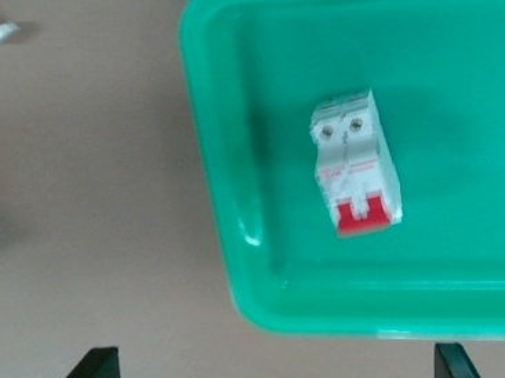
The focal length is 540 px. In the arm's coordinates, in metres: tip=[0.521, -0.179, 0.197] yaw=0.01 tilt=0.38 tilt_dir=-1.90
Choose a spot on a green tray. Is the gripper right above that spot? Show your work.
Green tray: pixel (206, 104)
Going straight down, the gripper lands at: (328, 131)
Error right in the picture ≈ -0.077 m
Error up in the picture ≈ 0.009 m
Picture right, in the arm's axes = (cos(yaw), sin(yaw)) = (cos(0.01), sin(0.01)) = (1.000, 0.010)
Picture up, in the arm's axes = (-sin(yaw), cos(yaw)) = (-0.010, 1.000)
Move = error right × picture right + error up × picture up = -0.077 × (1.000, 0.010) + 0.009 × (-0.010, 1.000) = (-0.077, 0.008) m
New position = tip + move = (0.521, -0.179) + (-0.077, 0.008) = (0.444, -0.171) m
Distance to move = √((-0.077)² + 0.008²) = 0.077 m
Lined up (within 0.02 m)? 0.077 ≥ 0.02, so no
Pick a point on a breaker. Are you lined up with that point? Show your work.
Breaker: pixel (353, 164)
Going straight down, the gripper lands at: (328, 131)
Error right in the picture ≈ 0.017 m
Error up in the picture ≈ -0.010 m
Picture right, in the arm's axes = (cos(yaw), sin(yaw)) = (cos(0.01), sin(0.01)) = (1.000, 0.010)
Picture up, in the arm's axes = (-sin(yaw), cos(yaw)) = (-0.010, 1.000)
Move = error right × picture right + error up × picture up = 0.017 × (1.000, 0.010) + (-0.010) × (-0.010, 1.000) = (0.017, -0.010) m
New position = tip + move = (0.521, -0.179) + (0.017, -0.010) = (0.538, -0.189) m
Distance to move = √(0.017² + (-0.010)²) = 0.01972 m
Lined up (within 0.02 m)? 0.01972 < 0.02, so yes
